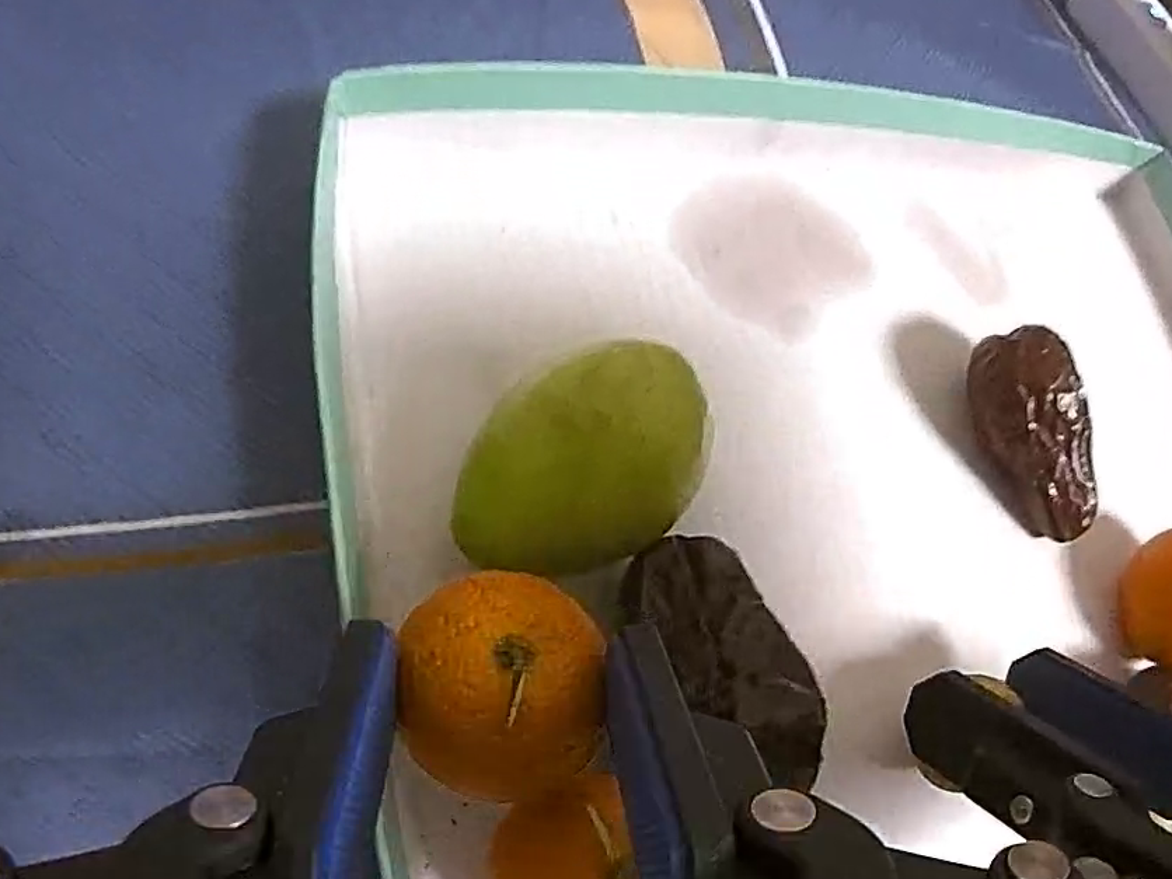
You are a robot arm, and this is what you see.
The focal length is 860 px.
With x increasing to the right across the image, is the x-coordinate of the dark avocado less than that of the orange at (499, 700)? no
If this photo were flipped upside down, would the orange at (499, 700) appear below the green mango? no
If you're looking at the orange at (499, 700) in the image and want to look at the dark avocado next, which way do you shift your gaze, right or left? right
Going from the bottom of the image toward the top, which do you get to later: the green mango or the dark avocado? the green mango
